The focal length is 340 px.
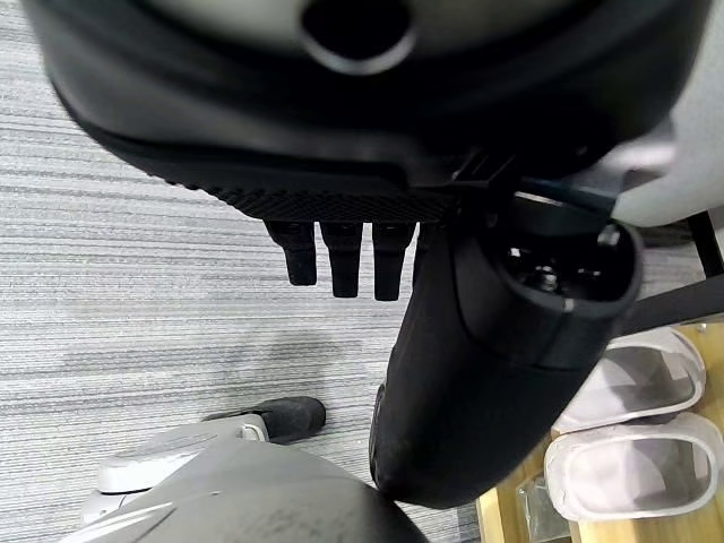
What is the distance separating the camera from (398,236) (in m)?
0.151

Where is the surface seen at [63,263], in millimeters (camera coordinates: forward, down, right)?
(506, -33, -465)

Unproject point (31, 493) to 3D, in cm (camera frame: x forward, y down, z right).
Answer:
(44.0, 27.6, -45.8)

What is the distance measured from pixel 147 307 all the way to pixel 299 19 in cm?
59.6

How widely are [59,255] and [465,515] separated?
783 millimetres

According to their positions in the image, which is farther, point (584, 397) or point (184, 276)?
point (184, 276)

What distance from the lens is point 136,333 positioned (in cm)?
51.2

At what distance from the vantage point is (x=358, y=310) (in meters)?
0.599

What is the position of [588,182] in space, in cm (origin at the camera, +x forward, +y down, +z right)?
(5.4, -1.6, 3.3)

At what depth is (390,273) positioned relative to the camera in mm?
185

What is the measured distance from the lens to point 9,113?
0.517 metres

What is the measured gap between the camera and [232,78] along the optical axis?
4.4 centimetres

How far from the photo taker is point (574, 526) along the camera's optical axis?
0.340 m

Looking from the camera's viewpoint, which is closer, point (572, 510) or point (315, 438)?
point (572, 510)

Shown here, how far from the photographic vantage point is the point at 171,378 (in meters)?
0.511

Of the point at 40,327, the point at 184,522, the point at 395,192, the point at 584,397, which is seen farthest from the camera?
the point at 40,327

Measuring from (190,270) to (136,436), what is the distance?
0.248 meters

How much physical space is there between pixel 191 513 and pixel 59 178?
0.657 m

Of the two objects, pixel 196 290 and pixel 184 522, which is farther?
pixel 196 290

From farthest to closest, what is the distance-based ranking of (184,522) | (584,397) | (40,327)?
(40,327), (584,397), (184,522)

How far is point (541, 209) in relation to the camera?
5.4cm

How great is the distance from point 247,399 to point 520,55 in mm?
571

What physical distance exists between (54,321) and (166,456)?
396 mm
